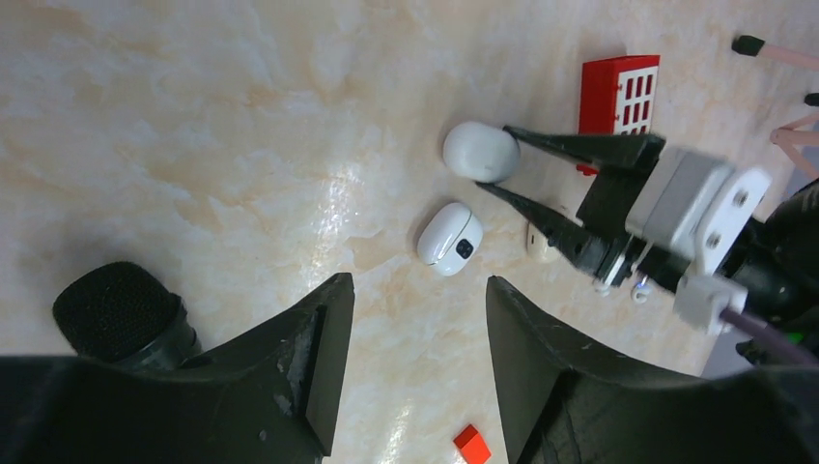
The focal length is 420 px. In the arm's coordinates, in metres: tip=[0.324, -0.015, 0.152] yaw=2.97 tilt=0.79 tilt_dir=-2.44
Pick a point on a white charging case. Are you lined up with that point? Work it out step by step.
White charging case: at (450, 239)
Where the gripper would land if it went straight down: (295, 208)
Gap right in the picture ≈ 0.104 m
Gap up in the picture ≈ -0.032 m
Picture right, in the arm's axes = (cos(yaw), sin(yaw)) = (cos(2.97), sin(2.97)) = (-0.985, 0.171)
Picture up, in the arm's axes = (-sin(yaw), cos(yaw)) = (-0.171, -0.985)
Move = gap right * picture right + gap up * picture up = 0.104 * (-0.985, 0.171) + (-0.032) * (-0.171, -0.985) = (-0.097, 0.049) m
Goal = tip + move = (0.324, -0.015) + (-0.097, 0.049) = (0.227, 0.034) m
Distance to move = sqrt((-0.097)^2 + 0.049^2) = 0.109 m
Lined up (within 0.02 m)? 0.109 >= 0.02, so no
